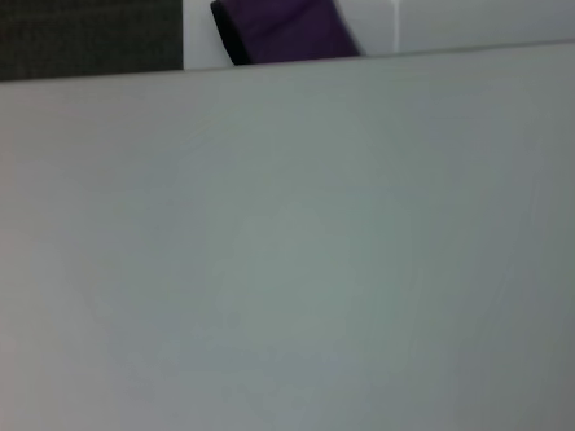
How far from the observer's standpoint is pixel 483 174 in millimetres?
211

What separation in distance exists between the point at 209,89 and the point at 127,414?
0.312 ft

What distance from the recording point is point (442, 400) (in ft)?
0.68

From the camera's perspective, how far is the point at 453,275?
21.0 cm

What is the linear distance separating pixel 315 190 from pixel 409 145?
28mm

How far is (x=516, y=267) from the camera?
208 millimetres

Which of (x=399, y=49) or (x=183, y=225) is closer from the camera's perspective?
(x=183, y=225)

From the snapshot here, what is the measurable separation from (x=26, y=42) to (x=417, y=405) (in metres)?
1.03

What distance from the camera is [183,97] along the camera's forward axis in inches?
8.85

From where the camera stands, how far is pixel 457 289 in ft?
0.69

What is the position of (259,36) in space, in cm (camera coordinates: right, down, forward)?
(-2.6, -16.6, 74.4)

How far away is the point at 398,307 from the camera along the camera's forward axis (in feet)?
0.69

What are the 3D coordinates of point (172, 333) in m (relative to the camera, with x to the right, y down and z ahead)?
(-0.032, 0.033, 0.220)

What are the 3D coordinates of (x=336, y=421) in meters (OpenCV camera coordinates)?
(0.013, 0.056, 0.212)

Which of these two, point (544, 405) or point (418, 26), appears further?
point (418, 26)

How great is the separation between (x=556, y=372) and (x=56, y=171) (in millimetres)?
148

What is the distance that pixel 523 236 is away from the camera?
20.8 centimetres

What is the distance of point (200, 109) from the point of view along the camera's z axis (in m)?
0.22

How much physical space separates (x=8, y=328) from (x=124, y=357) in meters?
0.04

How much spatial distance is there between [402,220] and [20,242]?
0.362 ft

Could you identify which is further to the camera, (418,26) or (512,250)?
(418,26)
